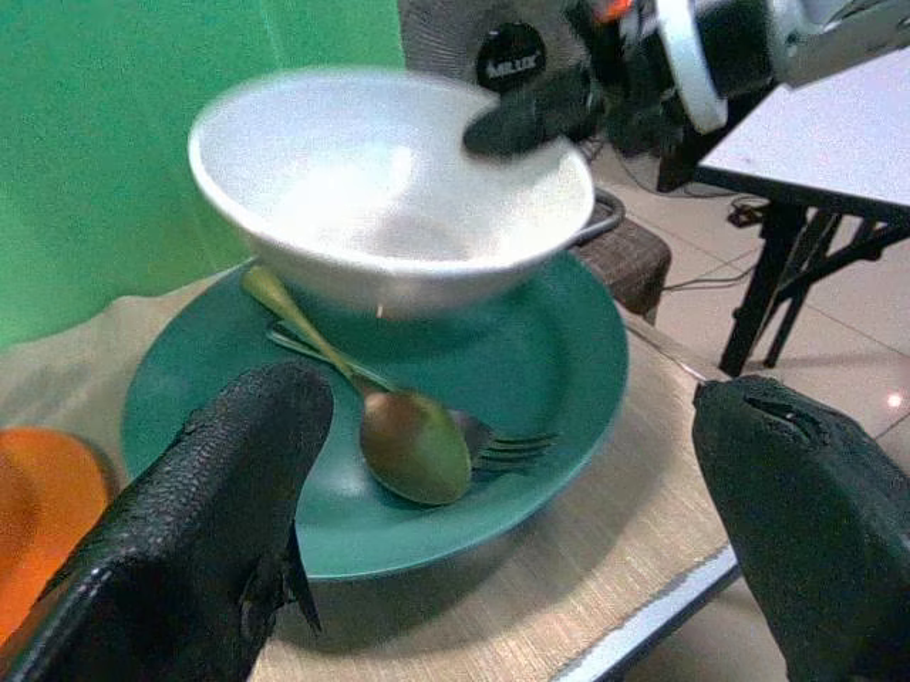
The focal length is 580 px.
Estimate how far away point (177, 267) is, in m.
0.367
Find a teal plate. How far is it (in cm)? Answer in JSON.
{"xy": [532, 358], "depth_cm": 27.9}
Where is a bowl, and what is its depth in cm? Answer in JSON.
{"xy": [349, 183], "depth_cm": 30.9}
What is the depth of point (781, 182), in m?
0.427
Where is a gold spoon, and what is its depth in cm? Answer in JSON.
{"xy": [413, 441], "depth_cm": 23.8}
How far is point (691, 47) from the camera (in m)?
0.212
